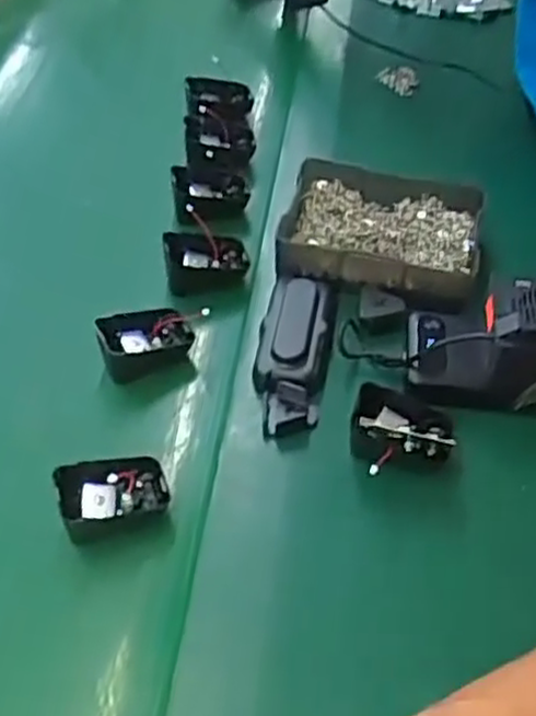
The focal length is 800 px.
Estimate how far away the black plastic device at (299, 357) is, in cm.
59.0
